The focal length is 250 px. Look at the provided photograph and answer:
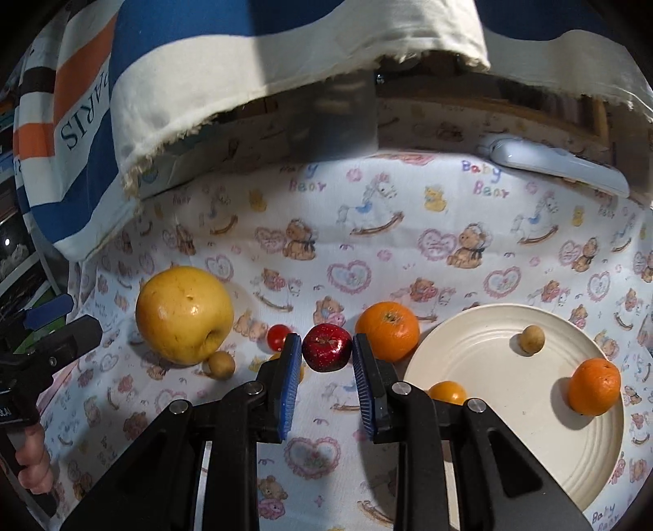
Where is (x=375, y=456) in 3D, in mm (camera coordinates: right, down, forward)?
(31, 113, 124)

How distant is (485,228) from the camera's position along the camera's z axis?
151 millimetres

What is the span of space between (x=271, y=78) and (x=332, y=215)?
0.340ft

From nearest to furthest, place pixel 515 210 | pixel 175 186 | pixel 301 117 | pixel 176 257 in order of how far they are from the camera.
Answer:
pixel 515 210
pixel 301 117
pixel 175 186
pixel 176 257

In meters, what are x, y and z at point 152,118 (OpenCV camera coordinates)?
(-0.072, -0.065, 0.069)

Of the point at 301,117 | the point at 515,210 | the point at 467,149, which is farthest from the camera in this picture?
the point at 467,149

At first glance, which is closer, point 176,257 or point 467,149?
point 467,149

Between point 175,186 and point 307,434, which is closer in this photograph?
point 307,434

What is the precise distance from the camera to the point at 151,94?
0.210 ft

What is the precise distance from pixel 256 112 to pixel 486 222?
0.305 metres

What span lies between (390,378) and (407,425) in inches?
1.06

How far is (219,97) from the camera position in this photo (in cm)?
8.6

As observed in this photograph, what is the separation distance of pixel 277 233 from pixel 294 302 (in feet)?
0.225

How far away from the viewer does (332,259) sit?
0.652 feet

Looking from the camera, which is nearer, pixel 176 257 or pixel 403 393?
pixel 403 393

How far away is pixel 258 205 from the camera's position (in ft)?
0.614

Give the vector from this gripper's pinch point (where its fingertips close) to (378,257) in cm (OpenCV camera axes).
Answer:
(3.8, -5.0, 5.8)

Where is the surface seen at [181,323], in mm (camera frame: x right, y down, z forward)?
(-108, 35, 162)

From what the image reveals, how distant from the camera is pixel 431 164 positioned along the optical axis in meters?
0.145

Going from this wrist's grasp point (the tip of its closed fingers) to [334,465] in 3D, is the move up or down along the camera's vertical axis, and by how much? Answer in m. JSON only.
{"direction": "down", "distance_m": 0.081}

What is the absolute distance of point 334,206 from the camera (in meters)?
0.173

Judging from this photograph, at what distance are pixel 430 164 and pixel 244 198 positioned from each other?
14.2cm

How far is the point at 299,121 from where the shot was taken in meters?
0.164

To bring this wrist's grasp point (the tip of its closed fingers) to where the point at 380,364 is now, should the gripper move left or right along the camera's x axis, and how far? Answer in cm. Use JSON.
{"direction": "right", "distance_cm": 2.0}

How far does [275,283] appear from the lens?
0.228m

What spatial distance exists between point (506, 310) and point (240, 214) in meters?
0.242

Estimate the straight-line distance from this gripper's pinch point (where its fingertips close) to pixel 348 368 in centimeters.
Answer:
7.2
